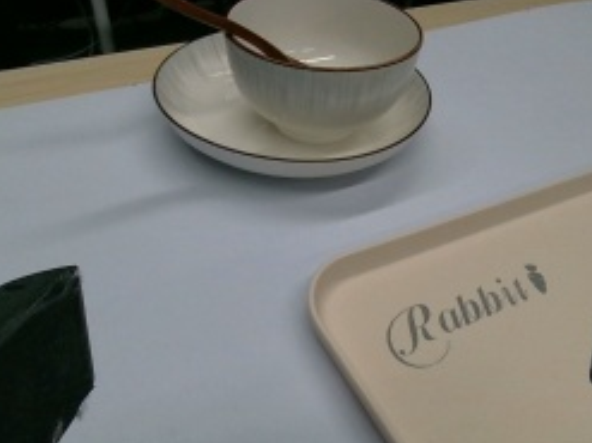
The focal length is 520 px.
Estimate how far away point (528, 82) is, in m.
0.425
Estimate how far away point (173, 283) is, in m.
0.255
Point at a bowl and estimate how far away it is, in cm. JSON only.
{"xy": [351, 37], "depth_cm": 34.2}
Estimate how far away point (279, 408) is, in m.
0.215
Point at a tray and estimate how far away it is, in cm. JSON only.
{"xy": [458, 310], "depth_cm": 25.4}
